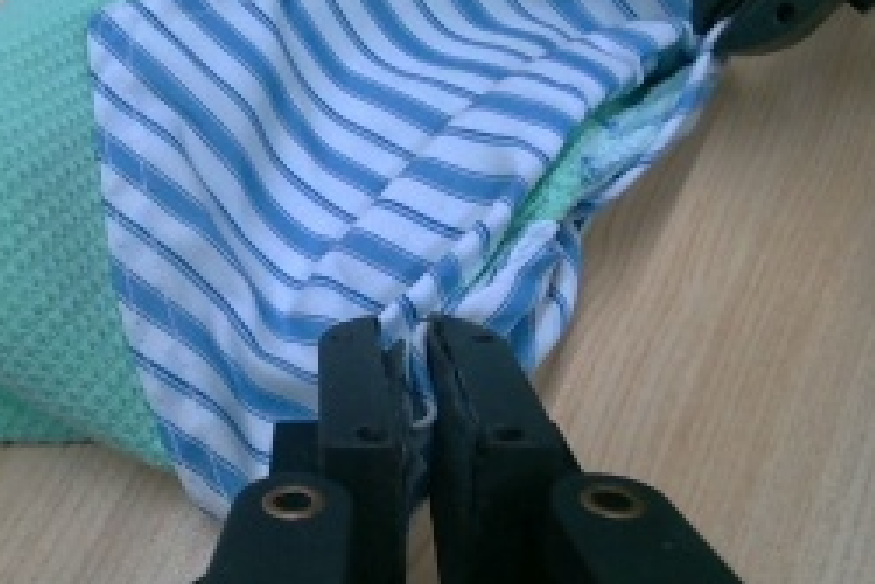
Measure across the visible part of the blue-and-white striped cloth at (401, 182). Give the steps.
Physical size ~ 10.3 cm
Edges: (114, 274), (708, 85)
Size in the image = sqrt((708 - 114)**2 + (274 - 85)**2) = 623 px
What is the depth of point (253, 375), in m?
0.109
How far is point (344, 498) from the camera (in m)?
0.072
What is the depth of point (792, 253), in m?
0.140
